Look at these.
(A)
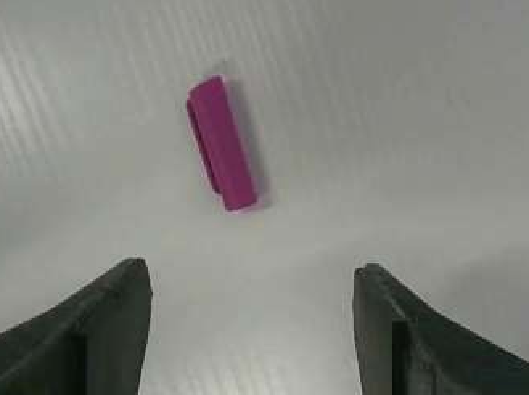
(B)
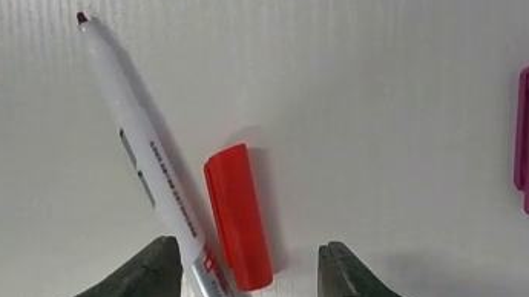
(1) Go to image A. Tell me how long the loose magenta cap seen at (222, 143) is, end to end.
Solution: 4.2 cm
